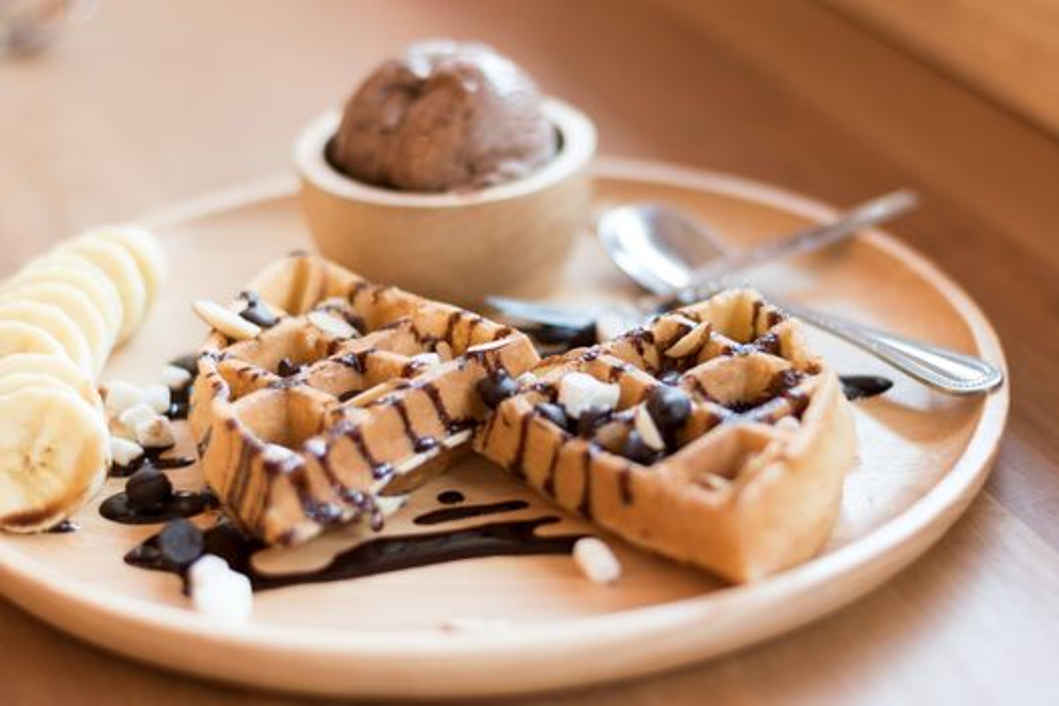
Do you think the chocolate ice cream scoop or the waffle located at (717, 440) is closer to the camera? waffle
Do you think the surface at (204, 134) or the banana slice located at (118, 277) is closer to the camera? banana slice located at (118, 277)
Do you think the mini marshmallow located at (585, 394) or the surface at (614, 291) is closer to the camera? mini marshmallow located at (585, 394)
Do you think the wooden bowl or the surface at (938, 200) is closer to the camera? wooden bowl
Q: distance between the banana slice located at (118, 277) and the waffle located at (717, 440)? (Unit: centimetres) No need to be exact. 20
